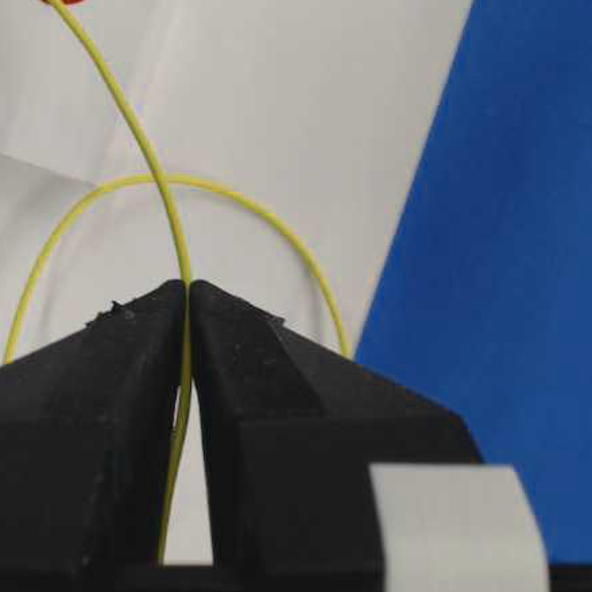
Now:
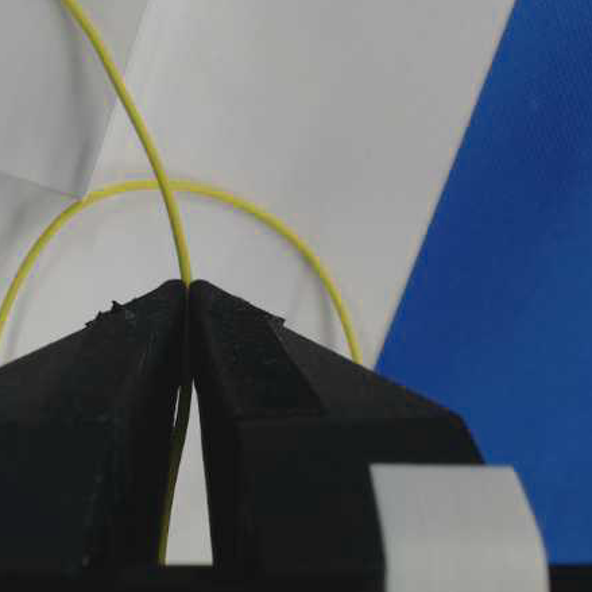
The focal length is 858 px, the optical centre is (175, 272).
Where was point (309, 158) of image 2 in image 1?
[298, 158]
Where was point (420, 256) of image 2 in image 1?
[398, 250]
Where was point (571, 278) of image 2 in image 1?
[534, 272]
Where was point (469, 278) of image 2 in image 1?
[443, 270]
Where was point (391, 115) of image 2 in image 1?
[370, 121]
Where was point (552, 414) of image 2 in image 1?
[522, 399]
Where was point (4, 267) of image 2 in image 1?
[24, 252]
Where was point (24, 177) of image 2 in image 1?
[47, 164]
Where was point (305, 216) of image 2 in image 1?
[294, 210]
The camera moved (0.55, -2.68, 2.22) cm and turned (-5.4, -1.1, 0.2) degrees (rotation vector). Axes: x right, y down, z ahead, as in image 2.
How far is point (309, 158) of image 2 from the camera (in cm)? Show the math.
Same point in image 1: (298, 158)
Lens distortion: small
With the camera's turn undone = (298, 158) rotated by (5.4, 1.1, -0.2) degrees = (317, 73)
Disparity in y = 73 - 158 = -85 px
Pixels from centre = 73 - 272 = -199 px
Depth = (focal length * move down - pixels from centre * move ahead) / disparity = (858 * (-2.68) - (-199) * 2.22) / (-85) = (-2299.44 - (-441.78)) / (-85) = -1857.66 / (-85) = 21.9 cm
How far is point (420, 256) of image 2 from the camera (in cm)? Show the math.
Same point in image 1: (398, 250)
Lens distortion: small
With the camera's turn undone = (398, 250) rotated by (5.4, 1.1, -0.2) degrees = (417, 167)
Disparity in y = 167 - 256 = -89 px
Pixels from centre = 167 - 272 = -105 px
Depth = (focal length * move down - pixels from centre * move ahead) / disparity = (858 * (-2.68) - (-105) * 2.22) / (-89) = (-2299.44 - (-233.1)) / (-89) = -2066.34 / (-89) = 23.2 cm
